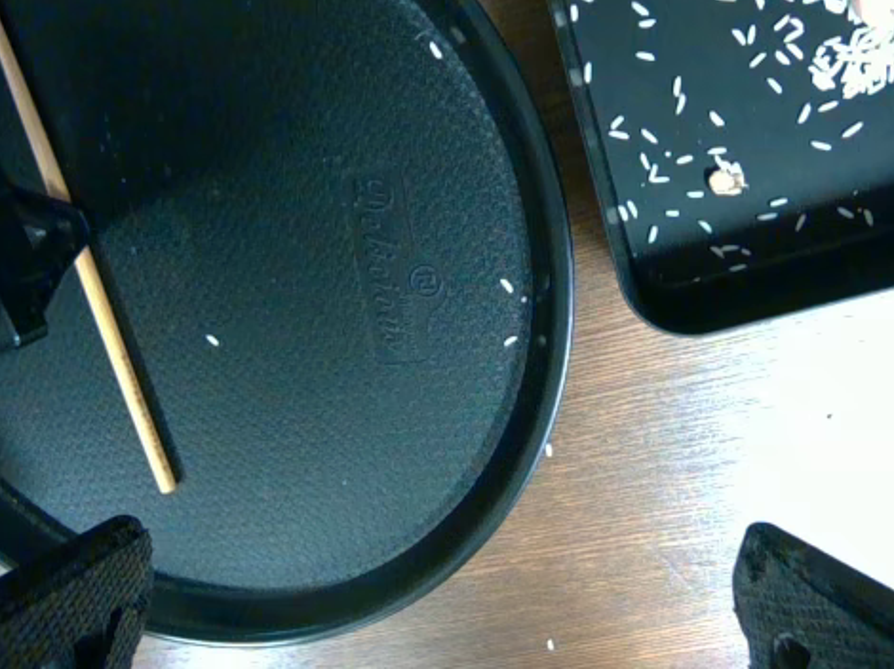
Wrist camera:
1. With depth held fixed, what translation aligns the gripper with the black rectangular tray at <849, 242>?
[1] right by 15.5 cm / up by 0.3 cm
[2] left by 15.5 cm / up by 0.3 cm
[1] right by 15.5 cm / up by 0.3 cm
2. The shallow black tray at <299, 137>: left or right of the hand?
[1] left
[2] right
[1] left
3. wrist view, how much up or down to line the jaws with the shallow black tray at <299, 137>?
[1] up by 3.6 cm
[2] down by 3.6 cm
[1] up by 3.6 cm
